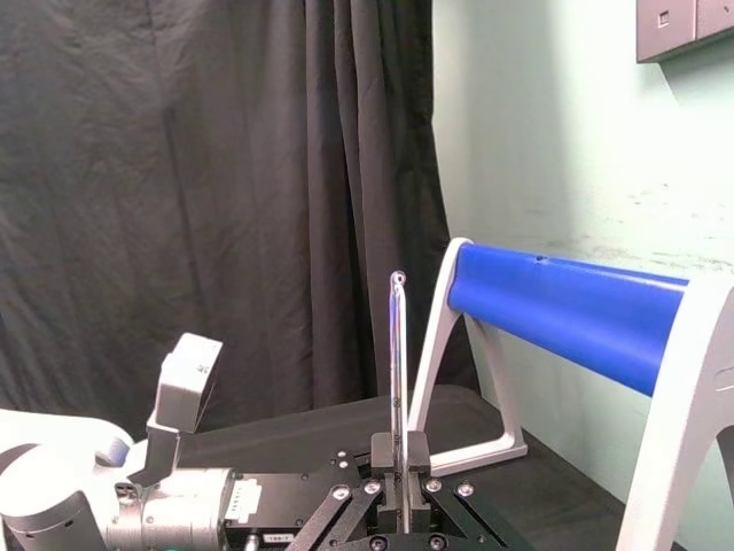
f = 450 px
How distant is point (138, 88) from point (79, 350)? Measure in cm. Number only.

71.6

Point (138, 88) and point (572, 222): which one is nearer to the camera?

point (572, 222)

How far off is point (593, 87) from whoever took this picture? Measure in cm. Number only.

75.7

Please estimate how far point (596, 204) lies from point (593, 87). Measure in cm. Number only.

19.7

Could you estimate how far point (596, 204) is from the camera? Measure in cm. Number only.

78.9

what is distance of point (226, 111) to the camera
Measure in cm. Number only.

110.0

Need depth of point (562, 41) from the camera. Measure in cm. Number only.

80.6

How far away does point (79, 350) sit from the point where this was shot? Measure in cm. Number only.

123.5

